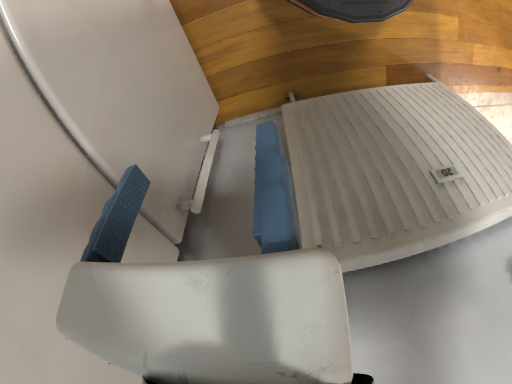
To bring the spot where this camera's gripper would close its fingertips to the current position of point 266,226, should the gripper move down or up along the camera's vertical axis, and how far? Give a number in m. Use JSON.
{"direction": "down", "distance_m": 0.045}

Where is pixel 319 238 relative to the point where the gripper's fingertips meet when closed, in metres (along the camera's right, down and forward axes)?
(0.109, 0.115, 0.232)

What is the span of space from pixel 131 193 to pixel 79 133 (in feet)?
0.676

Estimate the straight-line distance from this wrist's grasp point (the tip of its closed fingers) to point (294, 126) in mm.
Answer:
518

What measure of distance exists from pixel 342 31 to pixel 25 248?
3.351 ft

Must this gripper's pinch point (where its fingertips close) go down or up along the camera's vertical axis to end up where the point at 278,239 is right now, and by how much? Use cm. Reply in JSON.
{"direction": "down", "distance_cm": 4.9}

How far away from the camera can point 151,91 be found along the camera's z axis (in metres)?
0.413

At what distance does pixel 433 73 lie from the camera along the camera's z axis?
674mm

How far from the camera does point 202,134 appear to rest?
0.650 metres

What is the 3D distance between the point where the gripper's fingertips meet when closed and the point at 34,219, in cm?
26.0

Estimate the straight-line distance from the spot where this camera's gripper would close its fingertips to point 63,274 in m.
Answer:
0.270

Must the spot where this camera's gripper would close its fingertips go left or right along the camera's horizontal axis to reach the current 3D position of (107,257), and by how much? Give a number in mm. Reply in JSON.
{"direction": "left", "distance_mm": 93}

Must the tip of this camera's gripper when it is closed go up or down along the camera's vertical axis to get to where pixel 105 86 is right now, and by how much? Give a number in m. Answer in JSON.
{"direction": "up", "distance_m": 0.149}

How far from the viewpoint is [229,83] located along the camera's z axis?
820 millimetres

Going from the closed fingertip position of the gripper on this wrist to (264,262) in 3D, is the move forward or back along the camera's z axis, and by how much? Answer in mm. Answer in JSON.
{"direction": "back", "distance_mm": 77}

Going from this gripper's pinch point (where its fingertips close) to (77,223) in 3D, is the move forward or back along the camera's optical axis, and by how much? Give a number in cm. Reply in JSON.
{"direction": "forward", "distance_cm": 7.9}

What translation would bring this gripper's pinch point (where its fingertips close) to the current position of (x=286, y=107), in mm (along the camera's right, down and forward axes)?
(104, -263, 581)

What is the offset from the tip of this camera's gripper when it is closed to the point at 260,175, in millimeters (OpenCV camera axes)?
(-1, 26, -39)

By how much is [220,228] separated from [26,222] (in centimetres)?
46.5

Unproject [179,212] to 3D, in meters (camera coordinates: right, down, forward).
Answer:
(-0.170, 0.045, 0.458)
